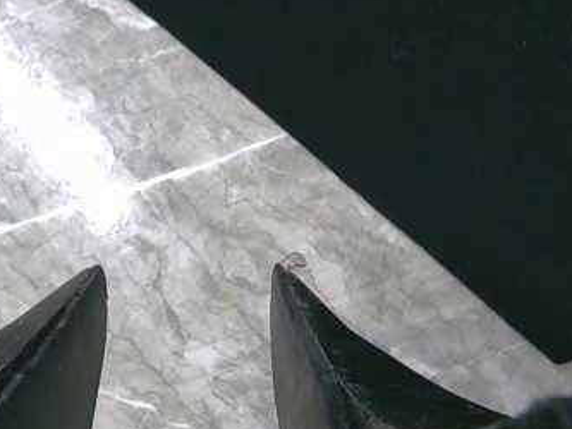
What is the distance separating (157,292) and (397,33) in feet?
0.423

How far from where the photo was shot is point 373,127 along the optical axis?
0.790ft

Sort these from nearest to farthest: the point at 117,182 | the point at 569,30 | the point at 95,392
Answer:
the point at 95,392
the point at 569,30
the point at 117,182

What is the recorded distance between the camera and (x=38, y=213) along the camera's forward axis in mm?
261

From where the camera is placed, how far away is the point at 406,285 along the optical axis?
0.802 ft

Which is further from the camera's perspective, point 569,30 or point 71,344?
point 569,30

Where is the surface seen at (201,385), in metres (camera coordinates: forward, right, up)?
(0.256, -0.032, -0.065)

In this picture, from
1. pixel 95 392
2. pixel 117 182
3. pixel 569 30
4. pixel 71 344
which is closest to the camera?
pixel 71 344

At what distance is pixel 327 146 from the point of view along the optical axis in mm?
244

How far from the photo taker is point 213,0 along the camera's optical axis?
24.6 centimetres

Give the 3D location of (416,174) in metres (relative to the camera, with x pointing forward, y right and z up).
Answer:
(0.240, 0.044, 0.014)

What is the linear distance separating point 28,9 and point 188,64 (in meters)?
0.071

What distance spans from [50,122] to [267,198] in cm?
9.2

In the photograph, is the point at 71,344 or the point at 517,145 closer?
the point at 71,344

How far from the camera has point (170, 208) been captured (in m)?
0.254

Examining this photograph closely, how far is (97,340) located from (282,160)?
128 millimetres

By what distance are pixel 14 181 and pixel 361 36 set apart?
146 millimetres

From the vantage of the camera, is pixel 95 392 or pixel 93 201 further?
pixel 93 201

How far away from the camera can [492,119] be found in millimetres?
236

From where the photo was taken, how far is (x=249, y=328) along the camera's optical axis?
0.252 metres

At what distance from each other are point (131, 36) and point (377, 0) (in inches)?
3.62

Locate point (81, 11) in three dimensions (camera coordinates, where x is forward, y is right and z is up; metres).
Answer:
(0.255, -0.080, 0.080)

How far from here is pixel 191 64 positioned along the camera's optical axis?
25.1cm
